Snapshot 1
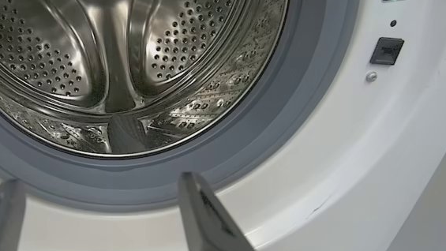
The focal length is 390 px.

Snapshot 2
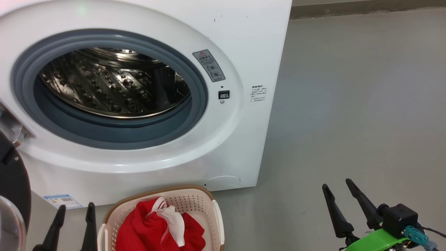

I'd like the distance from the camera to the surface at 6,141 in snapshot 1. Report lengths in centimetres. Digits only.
27.7
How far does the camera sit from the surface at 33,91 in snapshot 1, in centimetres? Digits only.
52.6
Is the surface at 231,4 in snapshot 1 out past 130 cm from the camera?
no
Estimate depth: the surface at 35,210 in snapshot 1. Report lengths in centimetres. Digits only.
31.3
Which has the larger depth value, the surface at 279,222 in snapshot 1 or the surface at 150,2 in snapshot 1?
surface at 150,2 in snapshot 1
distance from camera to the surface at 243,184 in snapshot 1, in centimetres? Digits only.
37.4
